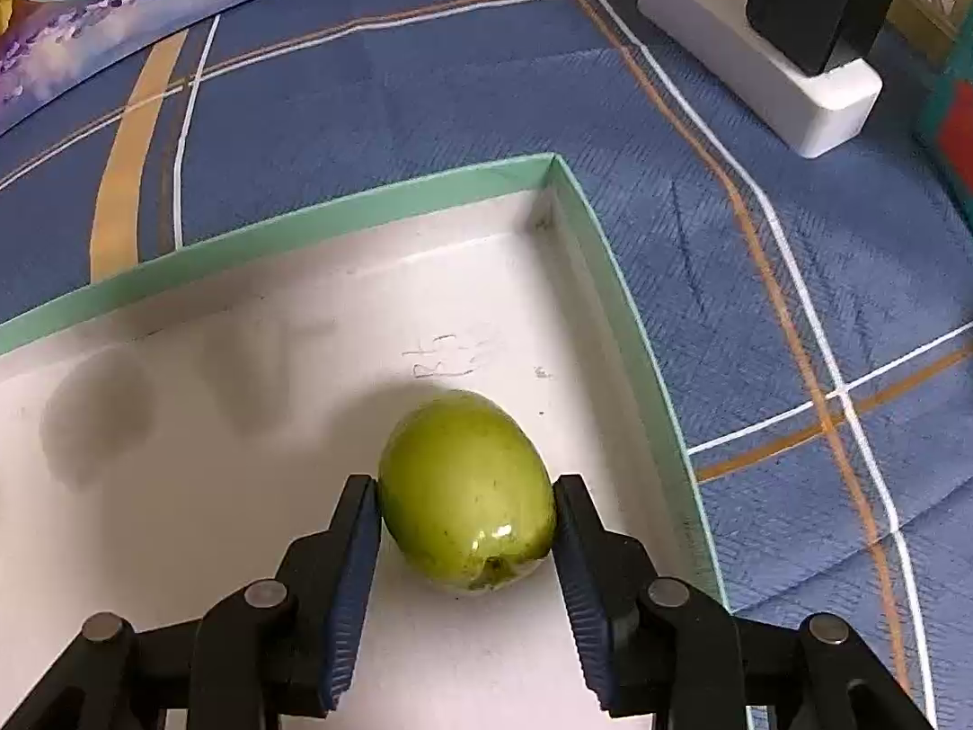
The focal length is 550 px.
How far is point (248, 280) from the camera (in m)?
0.169
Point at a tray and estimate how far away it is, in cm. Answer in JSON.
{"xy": [145, 435], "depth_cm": 16.2}
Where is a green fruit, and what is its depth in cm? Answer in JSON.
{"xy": [464, 487], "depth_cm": 10.3}
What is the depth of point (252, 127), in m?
0.208
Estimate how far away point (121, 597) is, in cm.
14.1
